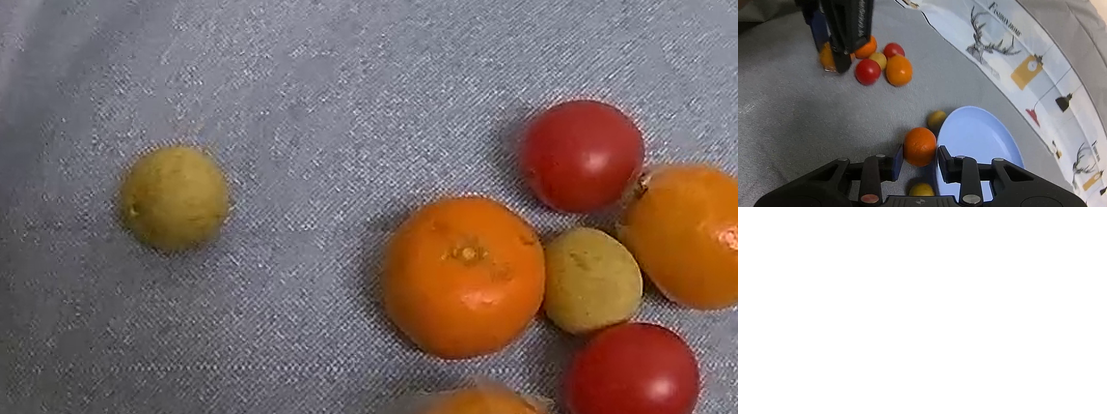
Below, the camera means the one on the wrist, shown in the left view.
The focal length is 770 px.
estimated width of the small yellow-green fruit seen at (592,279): 2.4 centimetres
